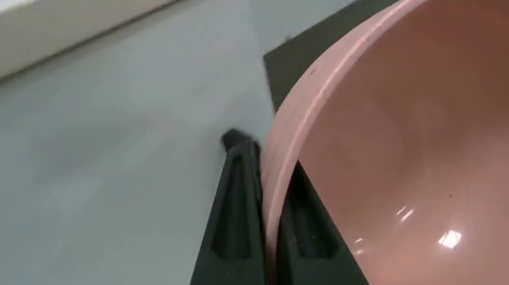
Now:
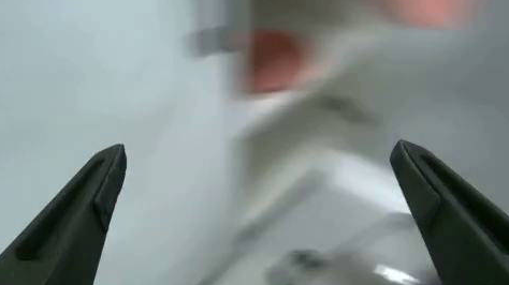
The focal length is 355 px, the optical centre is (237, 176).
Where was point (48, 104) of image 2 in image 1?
out of view
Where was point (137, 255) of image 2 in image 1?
out of view
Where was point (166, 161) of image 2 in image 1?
out of view
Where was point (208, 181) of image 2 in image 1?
out of view
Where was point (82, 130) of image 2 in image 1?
out of view
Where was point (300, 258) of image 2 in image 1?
out of view
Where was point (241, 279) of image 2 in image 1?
out of view
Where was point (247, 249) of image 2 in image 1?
out of view
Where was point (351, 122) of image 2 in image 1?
hidden
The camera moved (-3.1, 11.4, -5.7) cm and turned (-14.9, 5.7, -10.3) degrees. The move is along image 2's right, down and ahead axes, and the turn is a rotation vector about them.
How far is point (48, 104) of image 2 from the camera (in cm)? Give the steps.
Match in image 1: out of view, so can't triangulate
Estimated depth ≈ 25.0 cm
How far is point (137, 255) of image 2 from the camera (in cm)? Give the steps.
Match in image 1: out of view, so can't triangulate
Estimated depth ≈ 43.6 cm
